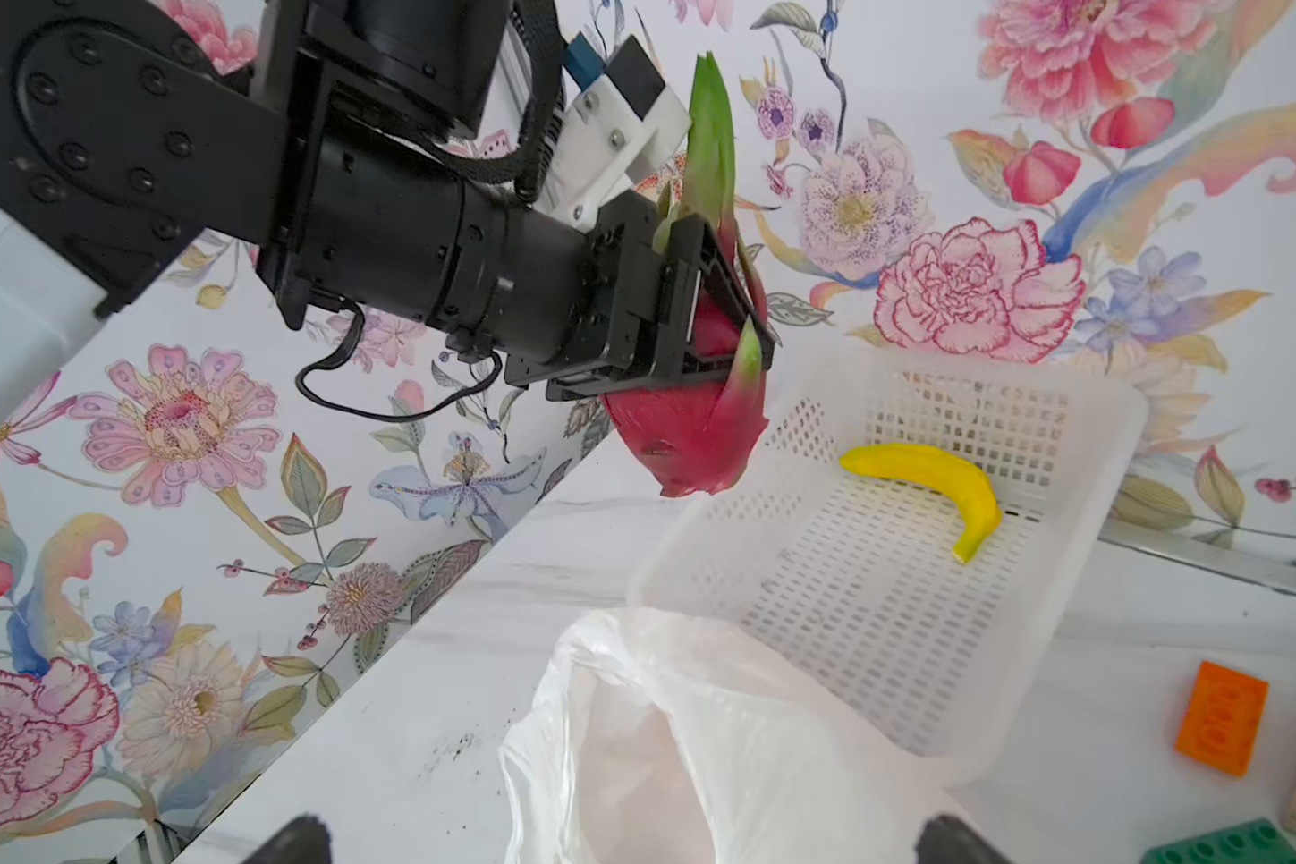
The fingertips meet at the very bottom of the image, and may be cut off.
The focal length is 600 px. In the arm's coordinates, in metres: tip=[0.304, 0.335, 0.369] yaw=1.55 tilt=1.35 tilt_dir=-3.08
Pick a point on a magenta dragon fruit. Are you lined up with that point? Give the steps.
Magenta dragon fruit: pixel (685, 436)
Where the gripper would land, going straight down: below the image
Offset right in the image ≈ 0.014 m
Offset up in the image ≈ 0.209 m
Image right, in the arm's axes = (cos(yaw), sin(yaw)) = (cos(1.55), sin(1.55)) = (0.021, 1.000)
Image up, in the arm's axes = (-sin(yaw), cos(yaw)) = (-1.000, 0.021)
Move = offset right × image right + offset up × image up = 0.014 × (0.021, 1.000) + 0.209 × (-1.000, 0.021) = (-0.209, 0.018) m
New position = tip + move = (0.304, 0.335) + (-0.209, 0.018) = (0.095, 0.353) m
Distance to move = √((-0.209)² + 0.018²) = 0.210 m
Lined up (within 0.02 m)? 0.210 ≥ 0.02, so no
